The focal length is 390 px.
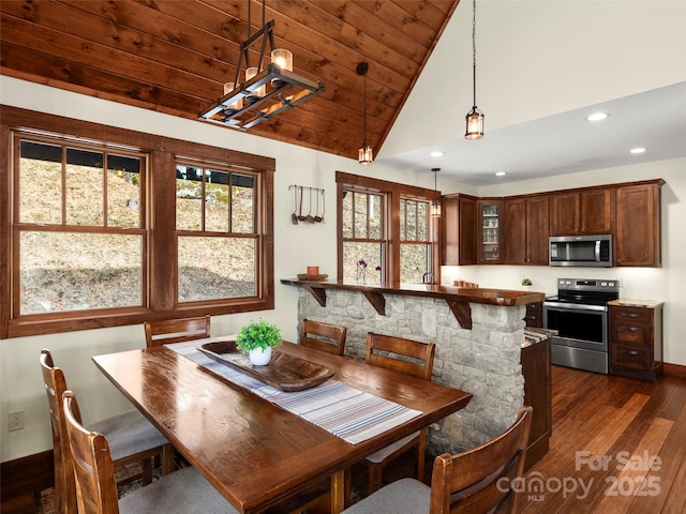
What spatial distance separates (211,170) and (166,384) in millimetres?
2284

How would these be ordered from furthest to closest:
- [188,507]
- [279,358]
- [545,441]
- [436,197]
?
[436,197], [545,441], [279,358], [188,507]

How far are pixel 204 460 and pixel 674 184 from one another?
19.7 feet

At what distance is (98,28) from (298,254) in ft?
8.14

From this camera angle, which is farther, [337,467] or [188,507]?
[188,507]

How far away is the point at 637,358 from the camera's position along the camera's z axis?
4.61 meters

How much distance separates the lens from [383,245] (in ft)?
17.0

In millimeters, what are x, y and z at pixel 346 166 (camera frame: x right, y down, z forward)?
(45, -1074, 4621)

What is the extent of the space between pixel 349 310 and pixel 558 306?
328 cm

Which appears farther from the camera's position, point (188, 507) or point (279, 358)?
point (279, 358)

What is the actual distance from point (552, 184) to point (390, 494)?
5658mm

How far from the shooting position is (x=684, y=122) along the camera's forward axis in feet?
11.5

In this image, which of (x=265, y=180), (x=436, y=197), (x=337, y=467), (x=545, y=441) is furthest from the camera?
(x=436, y=197)

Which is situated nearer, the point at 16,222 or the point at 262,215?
the point at 16,222

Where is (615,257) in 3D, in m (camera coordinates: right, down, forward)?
(3.53, 0.01, 5.04)

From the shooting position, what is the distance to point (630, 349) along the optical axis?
4.65 metres

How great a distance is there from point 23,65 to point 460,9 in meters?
3.78

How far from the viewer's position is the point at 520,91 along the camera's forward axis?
3.47 metres

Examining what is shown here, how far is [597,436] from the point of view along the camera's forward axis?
10.5 ft

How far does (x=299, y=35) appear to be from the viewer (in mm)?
3338

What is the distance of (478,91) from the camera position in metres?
3.77

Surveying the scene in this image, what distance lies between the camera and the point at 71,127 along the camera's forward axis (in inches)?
109

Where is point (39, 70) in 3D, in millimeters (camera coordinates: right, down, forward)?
(-2054, -1264, 2633)
